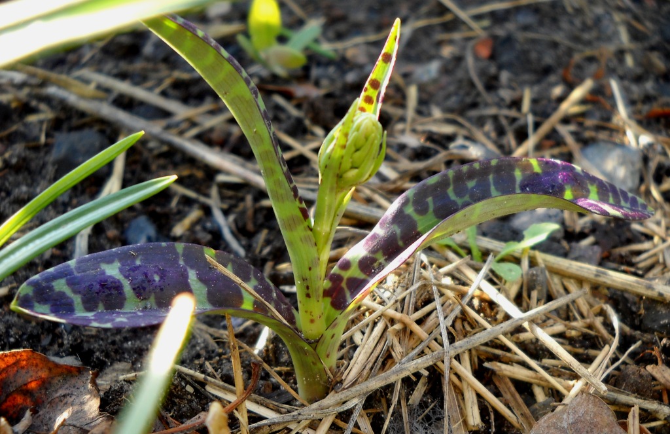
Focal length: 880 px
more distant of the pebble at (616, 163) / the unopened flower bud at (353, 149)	the pebble
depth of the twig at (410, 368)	0.189 metres
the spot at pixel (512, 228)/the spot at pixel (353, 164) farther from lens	the spot at pixel (512, 228)
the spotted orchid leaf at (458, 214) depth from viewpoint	0.168 metres
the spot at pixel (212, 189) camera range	0.268 metres
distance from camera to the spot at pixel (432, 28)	0.342 metres
